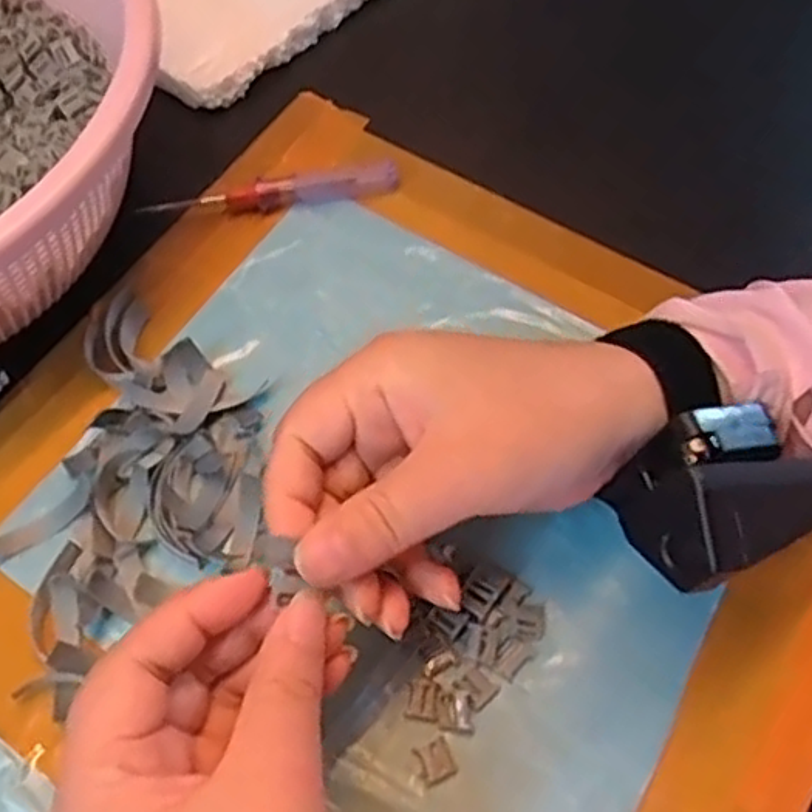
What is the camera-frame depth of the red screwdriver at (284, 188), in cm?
42.6
